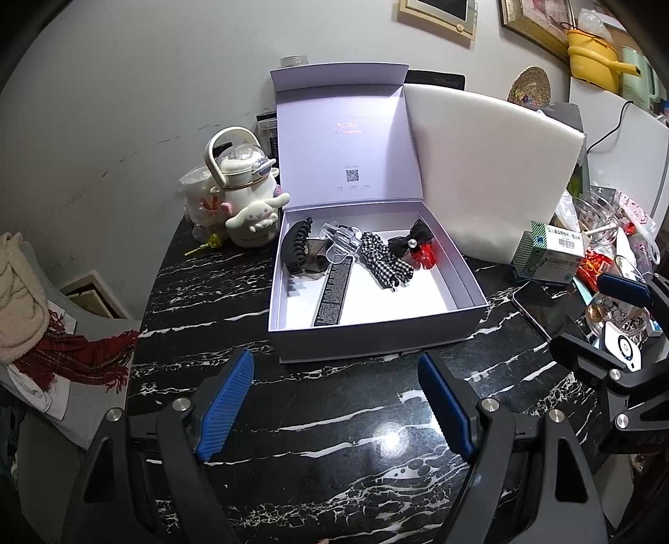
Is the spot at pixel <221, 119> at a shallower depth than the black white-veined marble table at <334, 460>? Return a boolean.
false

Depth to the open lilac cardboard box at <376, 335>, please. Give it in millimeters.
About 241 millimeters.

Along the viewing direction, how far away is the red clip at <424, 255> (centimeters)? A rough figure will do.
34 centimeters from the camera.

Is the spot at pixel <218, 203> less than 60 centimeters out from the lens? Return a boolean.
true

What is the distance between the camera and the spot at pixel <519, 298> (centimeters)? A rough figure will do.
That's 29 centimeters.

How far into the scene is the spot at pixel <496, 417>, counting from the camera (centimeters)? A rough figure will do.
Somewhere near 6 centimeters.

